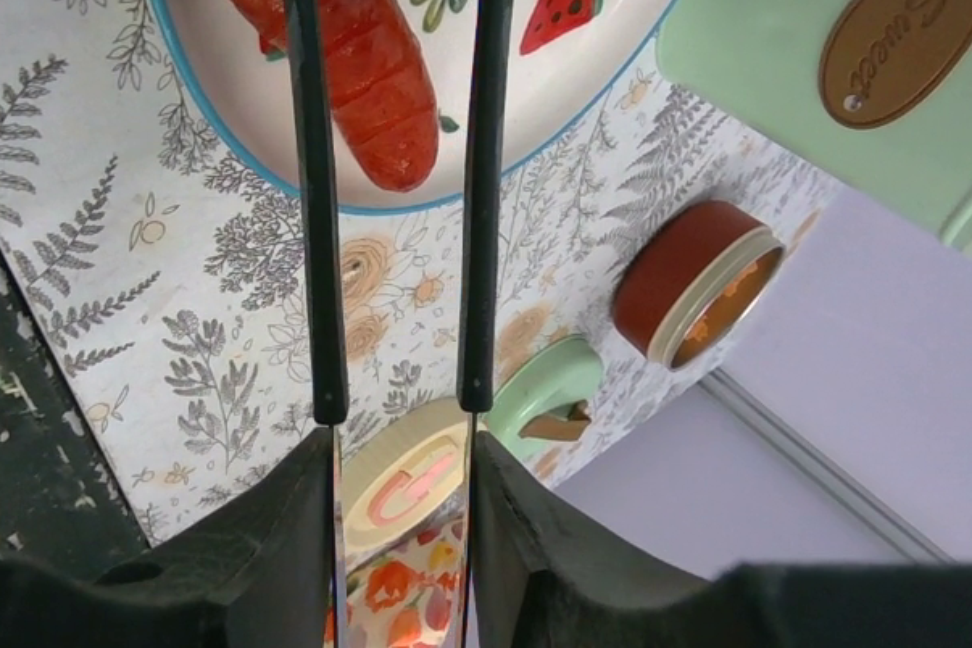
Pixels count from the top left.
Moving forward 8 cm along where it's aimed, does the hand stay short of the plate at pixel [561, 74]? Yep
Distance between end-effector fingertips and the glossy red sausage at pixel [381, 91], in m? The gap between the jaw tips and the glossy red sausage at pixel [381, 91] is about 0.086 m.
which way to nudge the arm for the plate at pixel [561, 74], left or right Horizontally, the plate at pixel [561, 74] is offset from the gripper to the right.
